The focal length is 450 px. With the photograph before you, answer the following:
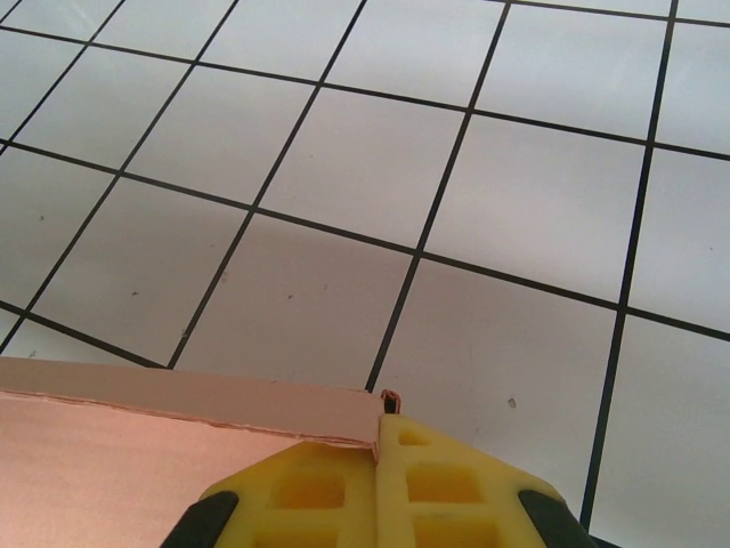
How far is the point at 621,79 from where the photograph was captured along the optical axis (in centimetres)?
26.4

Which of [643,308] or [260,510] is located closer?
[260,510]

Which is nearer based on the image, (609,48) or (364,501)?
(364,501)

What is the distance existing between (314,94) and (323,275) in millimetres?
131

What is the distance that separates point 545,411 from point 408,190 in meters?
0.133

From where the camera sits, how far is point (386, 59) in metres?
0.296

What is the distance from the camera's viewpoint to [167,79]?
0.318m

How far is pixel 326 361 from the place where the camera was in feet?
0.716

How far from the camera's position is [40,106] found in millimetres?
324

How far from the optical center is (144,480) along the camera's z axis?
105 millimetres

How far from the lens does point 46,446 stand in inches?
4.21

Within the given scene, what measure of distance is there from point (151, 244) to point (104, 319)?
4.8 centimetres

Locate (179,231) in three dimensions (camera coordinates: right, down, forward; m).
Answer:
(-0.108, -0.028, 0.262)

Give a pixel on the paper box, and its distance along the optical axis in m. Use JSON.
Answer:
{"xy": [137, 456], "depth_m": 0.103}

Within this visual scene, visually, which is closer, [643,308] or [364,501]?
[364,501]

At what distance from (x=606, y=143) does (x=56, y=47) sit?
1.326 ft

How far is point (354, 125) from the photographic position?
10.89 inches

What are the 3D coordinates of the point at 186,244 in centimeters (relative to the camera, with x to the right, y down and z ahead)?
(-10.2, -1.9, 25.7)
